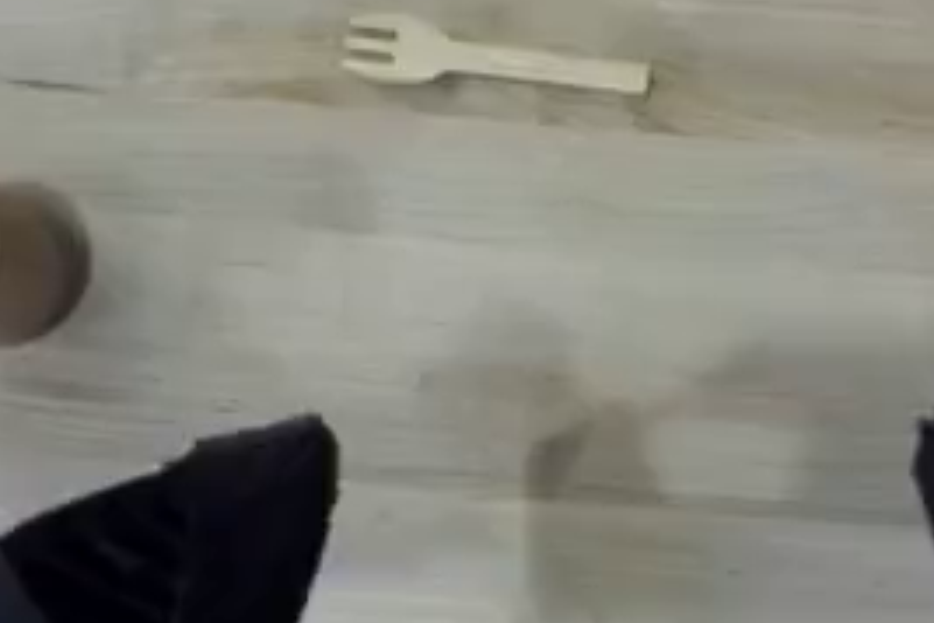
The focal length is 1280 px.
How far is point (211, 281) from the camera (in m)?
0.471
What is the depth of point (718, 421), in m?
0.470
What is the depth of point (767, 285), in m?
0.474
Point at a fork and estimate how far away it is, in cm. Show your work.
Position in the image: (404, 50)
Edges: (344, 46), (585, 57)
Size in the image = sqrt((585 - 344)^2 + (57 - 46)^2) = 241 px
True size ≈ 9.0 cm
Depth = focal length * true size / size in the image = 1280 * 9.0 / 241 = 47.8 cm
